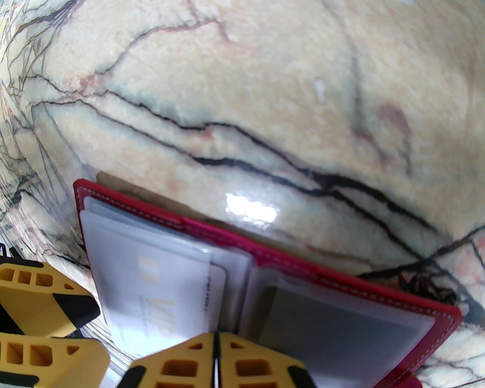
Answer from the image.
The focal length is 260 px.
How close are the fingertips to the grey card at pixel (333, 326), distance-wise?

Around 44 millimeters, I'd say.

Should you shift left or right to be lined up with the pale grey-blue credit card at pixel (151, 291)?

Easy: left.

